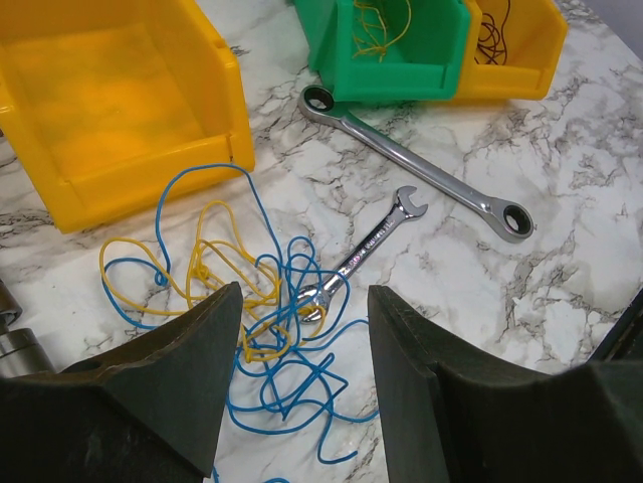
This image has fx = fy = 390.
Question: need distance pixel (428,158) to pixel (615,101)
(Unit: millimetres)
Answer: The distance is about 330 mm.

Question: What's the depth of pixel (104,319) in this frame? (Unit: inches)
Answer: Estimated at 8.8 in.

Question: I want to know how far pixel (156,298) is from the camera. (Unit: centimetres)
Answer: Close to 23.6 cm.

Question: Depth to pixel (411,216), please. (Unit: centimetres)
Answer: Pixel (411,216) sits about 31.5 cm away.

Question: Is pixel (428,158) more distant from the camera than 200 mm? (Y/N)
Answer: Y.

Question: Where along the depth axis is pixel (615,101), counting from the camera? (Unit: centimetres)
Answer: That's 49.7 cm.

